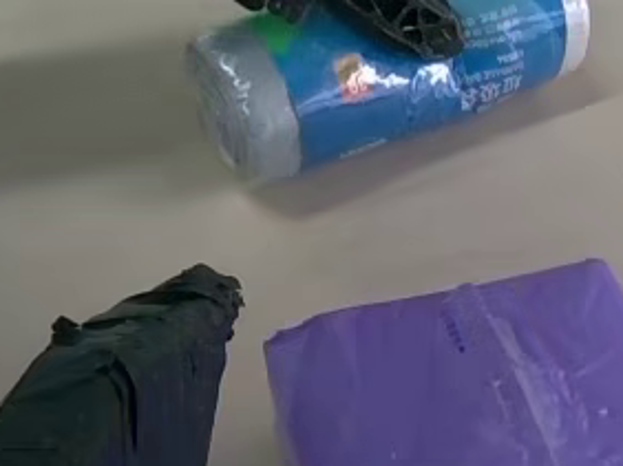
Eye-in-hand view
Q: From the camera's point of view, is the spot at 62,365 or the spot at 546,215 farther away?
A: spot at 546,215
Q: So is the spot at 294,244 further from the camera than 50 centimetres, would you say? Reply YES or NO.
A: NO
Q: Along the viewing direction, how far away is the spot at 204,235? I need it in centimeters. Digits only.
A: 29.4
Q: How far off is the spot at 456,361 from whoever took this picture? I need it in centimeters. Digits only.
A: 19.1
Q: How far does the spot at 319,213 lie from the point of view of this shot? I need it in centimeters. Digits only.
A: 30.2
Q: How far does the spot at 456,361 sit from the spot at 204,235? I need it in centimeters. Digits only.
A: 12.6
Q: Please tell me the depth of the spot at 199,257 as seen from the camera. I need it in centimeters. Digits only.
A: 28.9
